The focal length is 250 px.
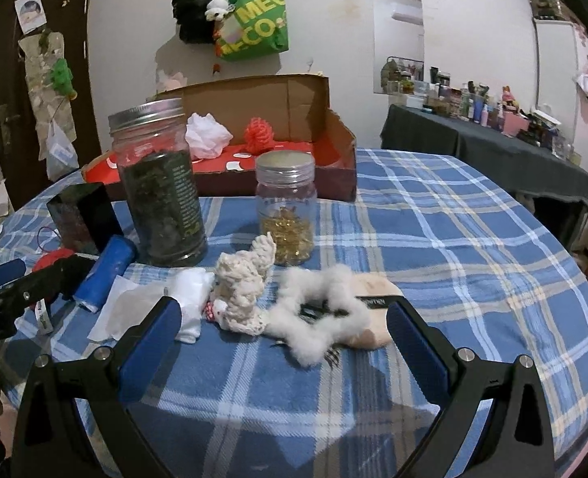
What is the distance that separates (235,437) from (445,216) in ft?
0.914

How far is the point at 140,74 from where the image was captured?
102.7cm

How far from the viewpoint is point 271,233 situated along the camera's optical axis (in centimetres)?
18.0

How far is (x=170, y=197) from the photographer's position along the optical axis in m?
0.155

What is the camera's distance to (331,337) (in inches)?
4.79

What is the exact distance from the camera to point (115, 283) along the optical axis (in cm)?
15.7

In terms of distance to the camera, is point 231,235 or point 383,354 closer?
point 383,354

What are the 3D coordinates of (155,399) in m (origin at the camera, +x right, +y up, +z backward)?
(-0.072, -0.087, -0.098)

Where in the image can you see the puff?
(370,310)

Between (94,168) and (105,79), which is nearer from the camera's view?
(94,168)

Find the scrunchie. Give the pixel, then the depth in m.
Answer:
[321,315], 0.139 m

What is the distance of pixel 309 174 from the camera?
0.524 ft

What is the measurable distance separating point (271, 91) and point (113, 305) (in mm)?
441

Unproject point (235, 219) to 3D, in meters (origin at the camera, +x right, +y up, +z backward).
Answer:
(-0.058, 0.019, -0.241)

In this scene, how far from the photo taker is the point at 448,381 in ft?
0.190

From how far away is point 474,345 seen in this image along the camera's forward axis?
11.7 centimetres

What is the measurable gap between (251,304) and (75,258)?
0.535 ft

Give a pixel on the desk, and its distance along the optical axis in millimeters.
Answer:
(447, 229), 223 millimeters

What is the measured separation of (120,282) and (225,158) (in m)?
0.302

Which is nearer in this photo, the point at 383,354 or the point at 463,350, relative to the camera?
the point at 463,350
